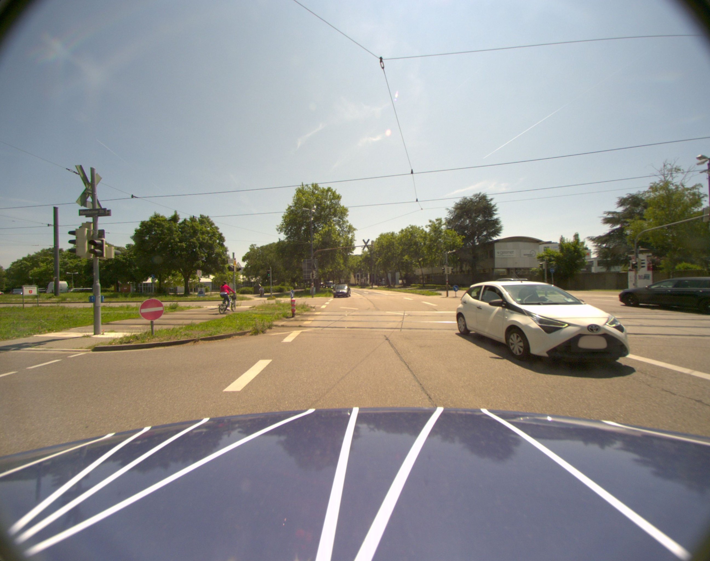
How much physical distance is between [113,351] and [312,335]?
16.1 ft

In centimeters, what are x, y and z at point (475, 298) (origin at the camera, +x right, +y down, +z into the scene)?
(302, 38, 632)

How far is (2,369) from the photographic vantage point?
17.2 feet

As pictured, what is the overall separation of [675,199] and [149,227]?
6260 cm

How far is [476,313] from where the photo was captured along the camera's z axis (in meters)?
6.03

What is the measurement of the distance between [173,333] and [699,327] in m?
17.1

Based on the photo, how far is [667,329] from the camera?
784cm

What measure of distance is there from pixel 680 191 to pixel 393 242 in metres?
45.8

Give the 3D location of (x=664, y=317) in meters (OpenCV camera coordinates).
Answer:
(12.58, 1.40, 10.19)

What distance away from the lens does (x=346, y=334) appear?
801cm

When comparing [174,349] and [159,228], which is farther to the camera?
[159,228]

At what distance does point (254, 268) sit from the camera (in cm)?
6086

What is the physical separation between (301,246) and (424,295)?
2093 centimetres

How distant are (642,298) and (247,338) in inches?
695

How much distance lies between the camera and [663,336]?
22.6 feet

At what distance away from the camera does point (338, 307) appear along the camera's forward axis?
16.3 m

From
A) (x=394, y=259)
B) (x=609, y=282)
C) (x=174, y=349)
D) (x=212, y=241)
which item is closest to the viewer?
(x=174, y=349)

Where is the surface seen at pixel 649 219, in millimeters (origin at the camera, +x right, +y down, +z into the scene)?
(32034, -6983, 27280)

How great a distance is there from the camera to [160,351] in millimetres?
6128

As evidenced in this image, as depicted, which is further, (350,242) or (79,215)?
(350,242)

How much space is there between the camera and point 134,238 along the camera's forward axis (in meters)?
34.0

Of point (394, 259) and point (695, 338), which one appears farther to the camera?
point (394, 259)

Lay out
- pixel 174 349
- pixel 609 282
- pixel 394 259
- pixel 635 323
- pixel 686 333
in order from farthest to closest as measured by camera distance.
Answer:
pixel 394 259 → pixel 609 282 → pixel 635 323 → pixel 686 333 → pixel 174 349
